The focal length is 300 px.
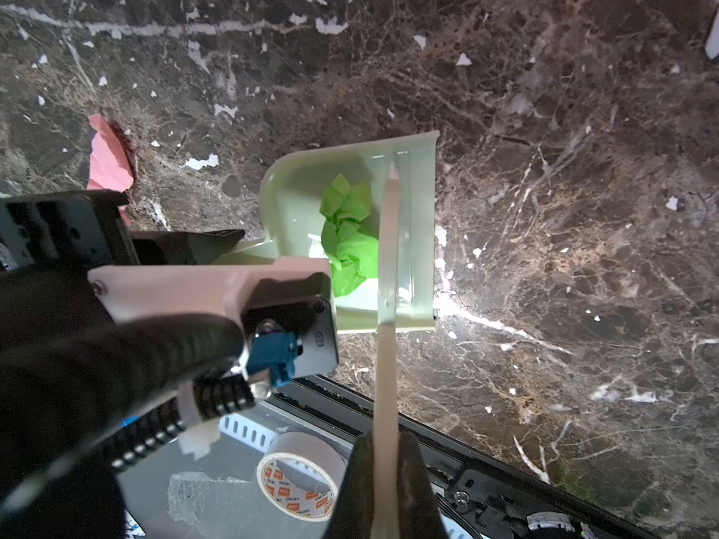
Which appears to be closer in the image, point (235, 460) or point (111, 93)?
point (111, 93)

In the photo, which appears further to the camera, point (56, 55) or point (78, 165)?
point (78, 165)

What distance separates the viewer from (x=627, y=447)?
0.730ft

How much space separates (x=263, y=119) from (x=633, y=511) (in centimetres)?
42.8

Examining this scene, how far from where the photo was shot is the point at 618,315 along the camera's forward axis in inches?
7.73

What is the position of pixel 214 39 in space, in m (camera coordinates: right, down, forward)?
(-0.098, -0.147, 0.221)

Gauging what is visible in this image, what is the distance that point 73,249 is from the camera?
12.9 cm

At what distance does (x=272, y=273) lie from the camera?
12.4 cm

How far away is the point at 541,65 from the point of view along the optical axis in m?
0.170

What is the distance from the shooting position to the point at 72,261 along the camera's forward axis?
13.1cm

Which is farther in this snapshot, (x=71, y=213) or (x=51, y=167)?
(x=51, y=167)

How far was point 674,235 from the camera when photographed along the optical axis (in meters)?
0.174

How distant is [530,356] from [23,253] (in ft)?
0.970

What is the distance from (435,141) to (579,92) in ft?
0.276

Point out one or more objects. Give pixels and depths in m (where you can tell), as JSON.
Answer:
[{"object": "tape roll", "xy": [299, 481], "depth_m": 0.338}, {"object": "pale brush", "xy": [386, 280]}, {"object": "pan", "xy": [299, 187]}]

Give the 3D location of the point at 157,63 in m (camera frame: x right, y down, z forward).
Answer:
(-0.146, -0.140, 0.239)

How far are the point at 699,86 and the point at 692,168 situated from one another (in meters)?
0.040

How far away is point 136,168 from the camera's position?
0.273 m
